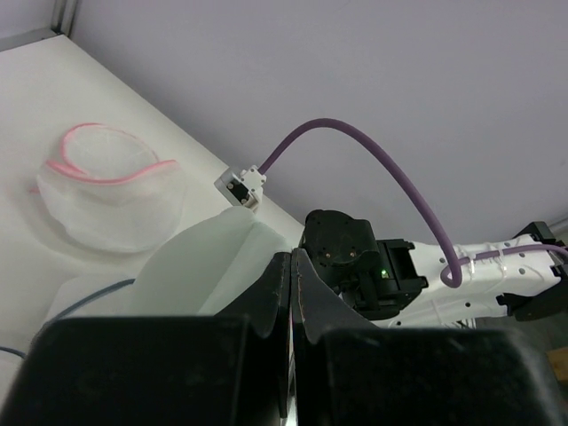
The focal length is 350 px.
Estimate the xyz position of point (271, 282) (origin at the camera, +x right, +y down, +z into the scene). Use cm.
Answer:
(-0.5, 2.0, 10.3)

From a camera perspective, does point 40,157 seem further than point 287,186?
No

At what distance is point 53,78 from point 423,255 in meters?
0.681

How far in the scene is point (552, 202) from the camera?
695 mm

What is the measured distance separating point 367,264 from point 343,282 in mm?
30

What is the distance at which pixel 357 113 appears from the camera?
26.64 inches

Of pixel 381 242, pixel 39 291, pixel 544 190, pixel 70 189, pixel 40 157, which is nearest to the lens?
pixel 381 242

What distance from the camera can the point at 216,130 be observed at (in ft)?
2.541

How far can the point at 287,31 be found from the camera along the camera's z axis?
24.29 inches

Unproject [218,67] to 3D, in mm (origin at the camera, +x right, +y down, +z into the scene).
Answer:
(-139, -290, 688)

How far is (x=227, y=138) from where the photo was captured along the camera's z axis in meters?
0.781

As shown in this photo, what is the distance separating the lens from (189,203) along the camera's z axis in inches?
25.61

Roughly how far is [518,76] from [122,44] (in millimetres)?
751

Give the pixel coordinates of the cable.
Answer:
[327,123]

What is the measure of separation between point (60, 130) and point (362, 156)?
0.558 metres

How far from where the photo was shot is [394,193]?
766mm

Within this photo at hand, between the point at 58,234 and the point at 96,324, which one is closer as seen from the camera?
the point at 96,324

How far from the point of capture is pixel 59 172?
45.4cm
